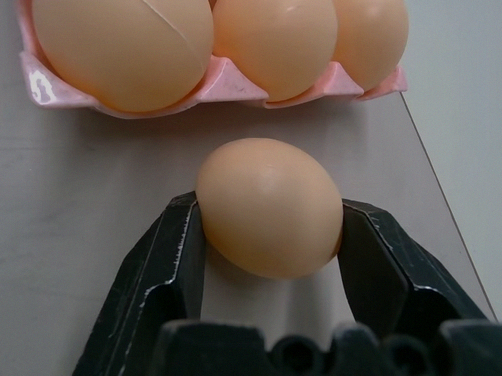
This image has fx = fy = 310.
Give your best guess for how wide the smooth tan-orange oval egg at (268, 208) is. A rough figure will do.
Edge to edge, the smooth tan-orange oval egg at (268, 208) spans 39 mm.
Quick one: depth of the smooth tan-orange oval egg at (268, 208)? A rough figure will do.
The smooth tan-orange oval egg at (268, 208) sits 76 mm from the camera.
